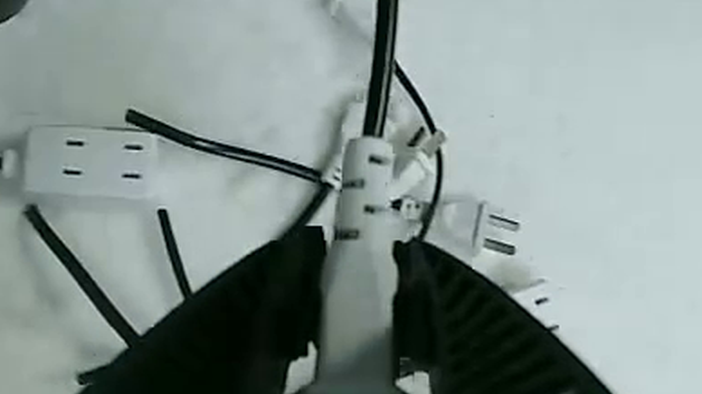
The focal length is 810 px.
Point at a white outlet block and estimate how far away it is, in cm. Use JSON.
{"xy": [93, 159], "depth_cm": 31.6}
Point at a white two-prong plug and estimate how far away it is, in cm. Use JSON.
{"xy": [458, 225], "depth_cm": 35.7}
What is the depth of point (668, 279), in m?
0.38
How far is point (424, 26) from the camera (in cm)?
39.5
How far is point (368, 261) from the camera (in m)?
0.13
